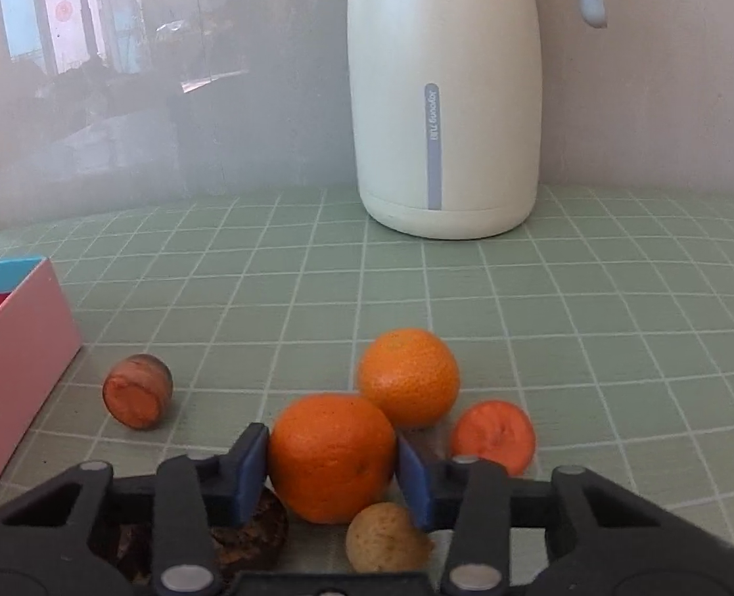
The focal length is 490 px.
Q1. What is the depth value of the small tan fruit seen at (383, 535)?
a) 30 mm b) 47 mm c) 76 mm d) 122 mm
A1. d

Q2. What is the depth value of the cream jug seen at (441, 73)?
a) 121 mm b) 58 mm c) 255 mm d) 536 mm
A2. c

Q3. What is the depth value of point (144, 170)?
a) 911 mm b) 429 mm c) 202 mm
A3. b

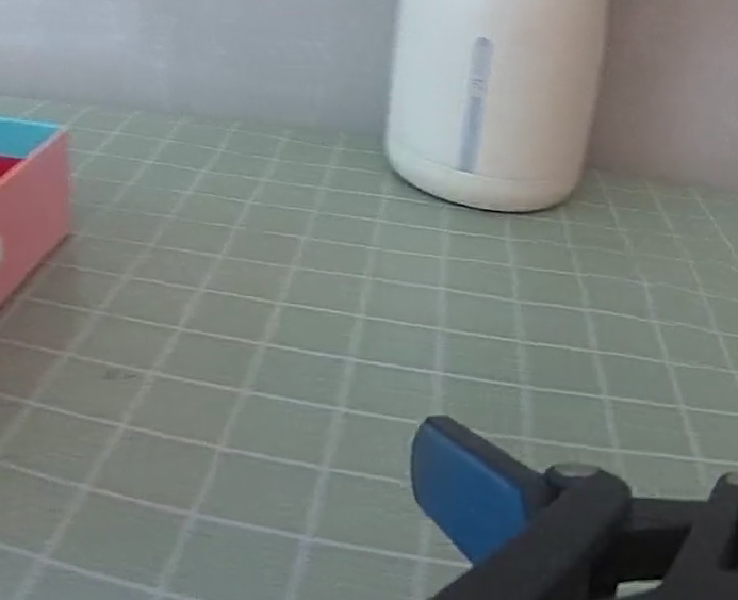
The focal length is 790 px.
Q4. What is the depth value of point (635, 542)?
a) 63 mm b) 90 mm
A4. b

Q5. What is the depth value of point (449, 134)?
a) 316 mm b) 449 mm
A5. b

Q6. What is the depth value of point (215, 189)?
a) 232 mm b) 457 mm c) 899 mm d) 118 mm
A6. b

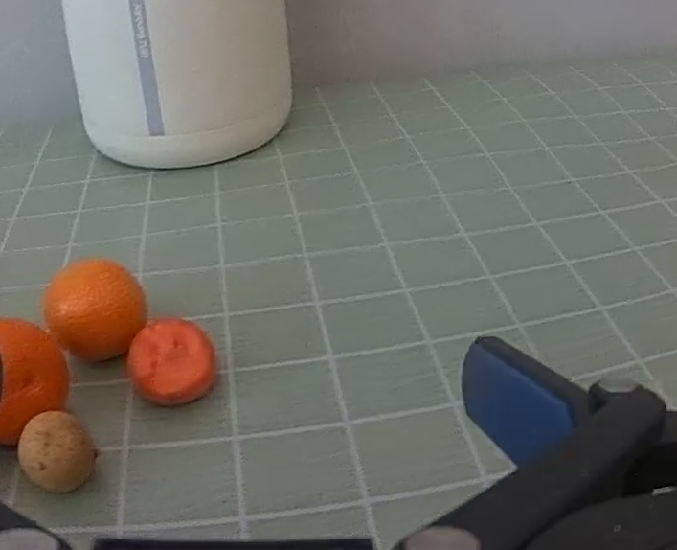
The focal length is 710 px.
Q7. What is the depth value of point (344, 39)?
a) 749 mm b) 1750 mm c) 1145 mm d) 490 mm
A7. d

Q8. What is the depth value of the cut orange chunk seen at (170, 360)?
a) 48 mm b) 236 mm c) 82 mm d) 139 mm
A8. b

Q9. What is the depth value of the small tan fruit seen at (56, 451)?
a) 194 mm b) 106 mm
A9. a

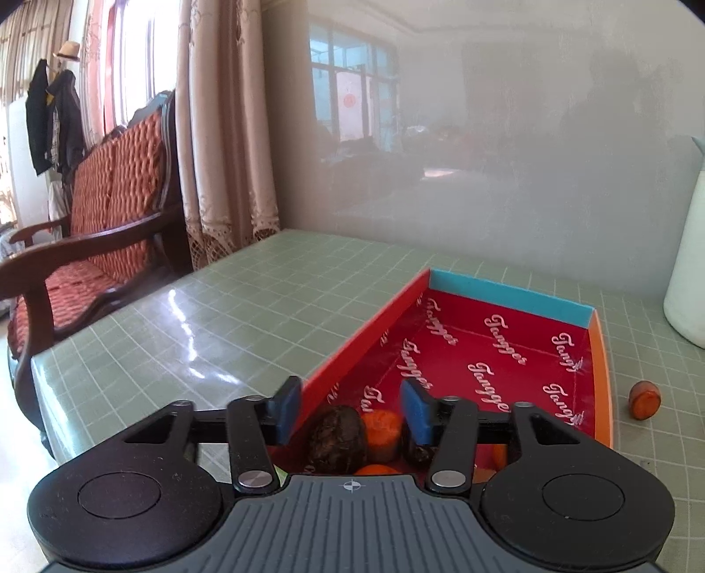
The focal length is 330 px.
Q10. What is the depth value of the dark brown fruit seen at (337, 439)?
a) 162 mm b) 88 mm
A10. a

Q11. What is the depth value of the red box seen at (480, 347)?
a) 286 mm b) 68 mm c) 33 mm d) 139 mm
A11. a

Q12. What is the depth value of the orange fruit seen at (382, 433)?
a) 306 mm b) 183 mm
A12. b

